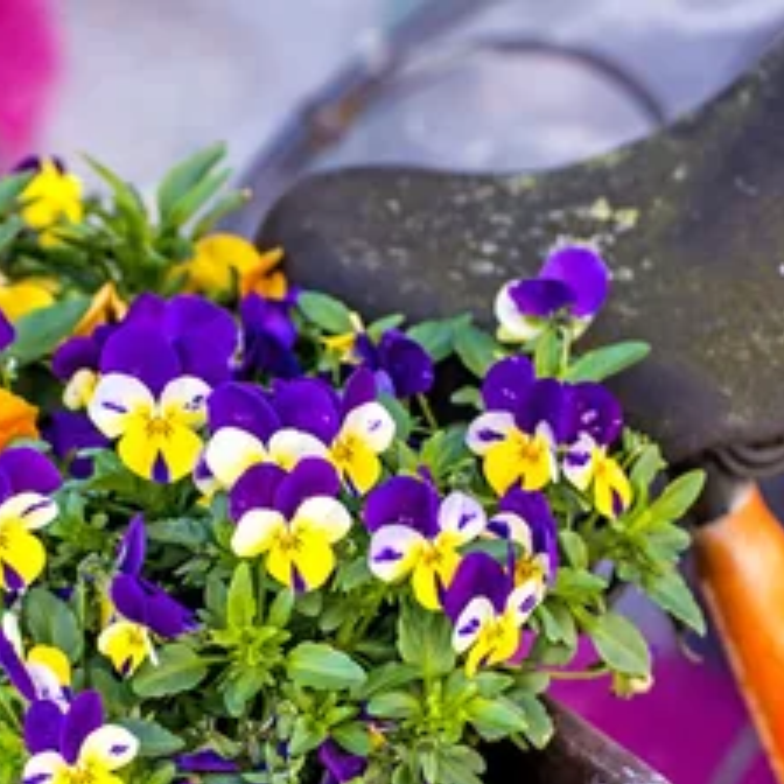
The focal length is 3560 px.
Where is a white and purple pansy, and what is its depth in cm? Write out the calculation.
Pixel: (159, 383)
Edges: (131, 470), (190, 299)
Apparent size = sqrt((190 - 131)**2 + (470 - 299)**2) = 181 px
True size ~ 5.9 cm
Distance = focal length * true size / apparent size = 3560 * 5.9 / 181 = 116.0 cm
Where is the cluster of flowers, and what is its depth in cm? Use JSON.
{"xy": [64, 519], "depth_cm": 115.6}
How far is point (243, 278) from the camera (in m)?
1.327
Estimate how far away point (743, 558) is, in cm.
135.9
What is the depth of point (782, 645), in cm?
137.0
